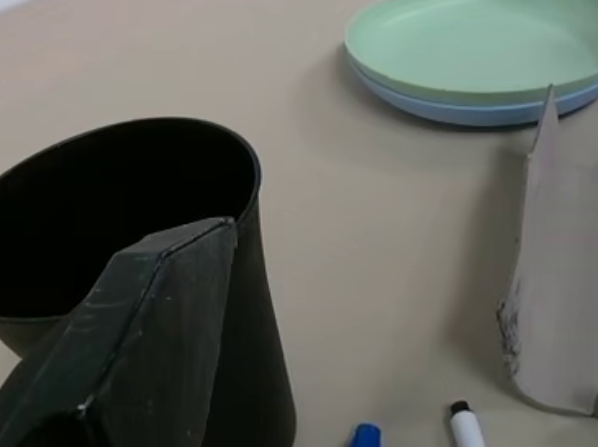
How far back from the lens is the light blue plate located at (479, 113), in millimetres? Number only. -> 351
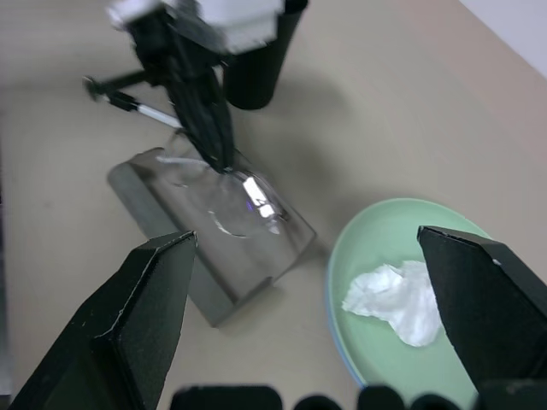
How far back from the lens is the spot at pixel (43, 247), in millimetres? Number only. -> 251
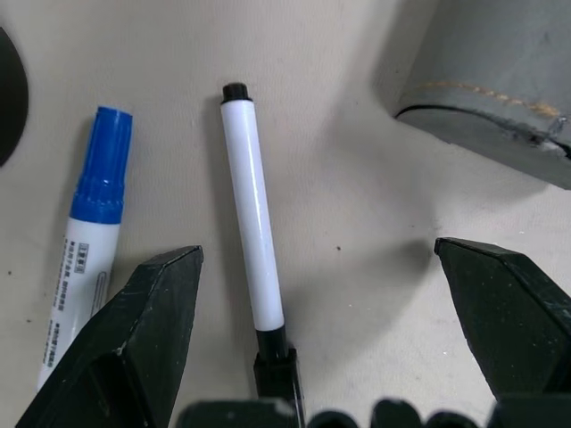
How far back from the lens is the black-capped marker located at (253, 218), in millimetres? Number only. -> 102
